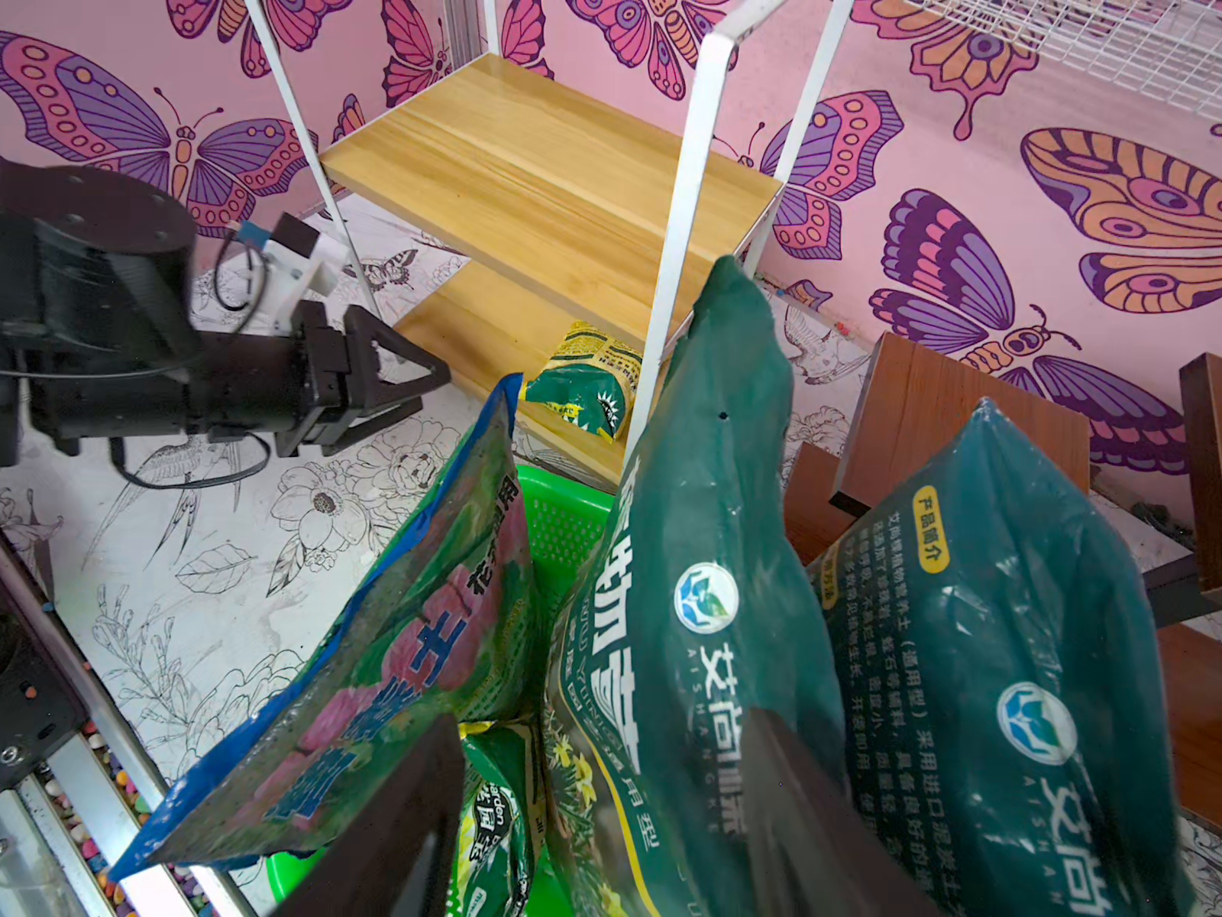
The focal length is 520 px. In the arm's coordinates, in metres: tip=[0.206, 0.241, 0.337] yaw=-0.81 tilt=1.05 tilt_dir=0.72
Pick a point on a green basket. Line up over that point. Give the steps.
Green basket: pixel (566, 507)
Spot straight below the gripper: (580, 787)
Gap right in the picture ≈ -0.014 m
Gap up in the picture ≈ 0.175 m
Picture right, in the arm's axes = (cos(yaw), sin(yaw)) = (cos(-0.81), sin(-0.81)) = (0.689, -0.724)
Picture up, in the arm's axes = (-sin(yaw), cos(yaw)) = (0.724, 0.689)
Move = gap right · picture right + gap up · picture up = -0.014 · (0.689, -0.724) + 0.175 · (0.724, 0.689) = (0.117, 0.131) m
Target = tip + move = (0.206, 0.241) + (0.117, 0.131) = (0.323, 0.372) m
Distance to move = √(0.117² + 0.131²) = 0.176 m
Lined up already (within 0.02 m)? 0.176 ≥ 0.02, so no
